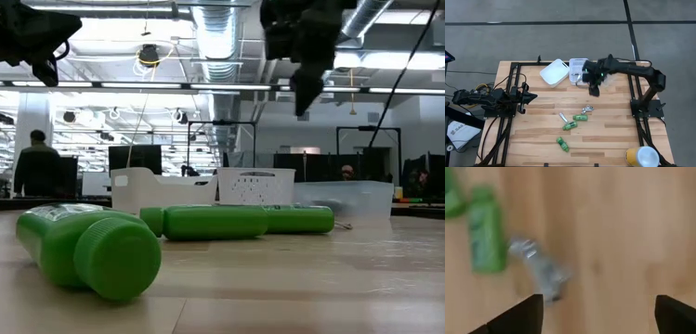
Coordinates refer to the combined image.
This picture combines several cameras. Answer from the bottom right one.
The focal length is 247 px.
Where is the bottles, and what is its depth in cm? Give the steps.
Position in the image: (485, 230)
Edge pixels: (482, 185), (491, 273)
Apparent size = sqrt((491 - 482)^2 + (273 - 185)^2) = 88 px
Physical size ≈ 10.3 cm
Depth = focal length * physical size / apparent size = 247 * 10.3 / 88 = 28.9 cm
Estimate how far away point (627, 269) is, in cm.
27.6
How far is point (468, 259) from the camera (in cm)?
30.6
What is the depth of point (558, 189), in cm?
28.1
